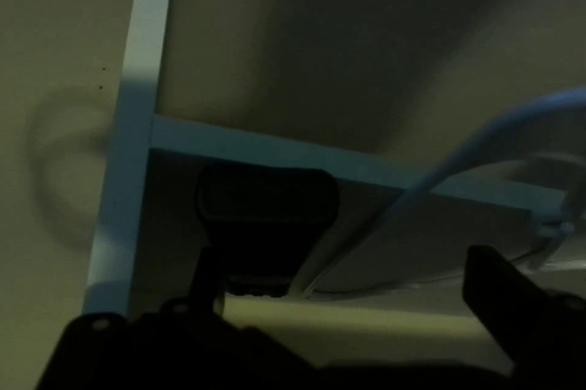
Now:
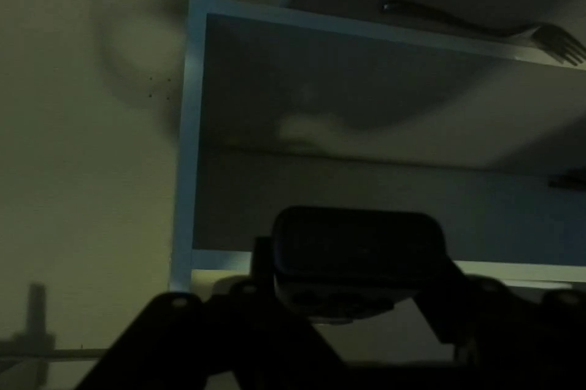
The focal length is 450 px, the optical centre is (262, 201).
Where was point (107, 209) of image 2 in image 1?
[30, 218]
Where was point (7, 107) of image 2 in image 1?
out of view
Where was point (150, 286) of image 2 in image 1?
hidden
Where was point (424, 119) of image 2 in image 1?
[442, 97]
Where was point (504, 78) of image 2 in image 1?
[561, 8]
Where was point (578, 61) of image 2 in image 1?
out of view
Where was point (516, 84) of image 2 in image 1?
[573, 22]
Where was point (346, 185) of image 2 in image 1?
hidden
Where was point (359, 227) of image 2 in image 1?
moved
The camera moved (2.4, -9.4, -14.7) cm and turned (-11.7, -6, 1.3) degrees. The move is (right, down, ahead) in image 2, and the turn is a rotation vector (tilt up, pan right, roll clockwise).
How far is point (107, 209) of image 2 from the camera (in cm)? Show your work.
In image 1: (30, 218)
Lens distortion: small
With the camera's turn undone = (30, 218) rotated by (11.7, 6, -1.3) degrees = (84, 131)
Shift in y = 131 − 209 = -78 px
Pixels from centre = 131 − 201 = -70 px
Depth = (focal length × move down − pixels from centre × move ahead) ÷ shift = (450 × (-9.4) − (-70) × (-14.7)) ÷ (-78) = (-4230 − 1029) ÷ (-78) = -5259 ÷ (-78) = 67.4 cm
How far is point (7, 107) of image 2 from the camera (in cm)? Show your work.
In image 1: out of view, so can't triangulate
Depth by eye ≈ 65.1 cm
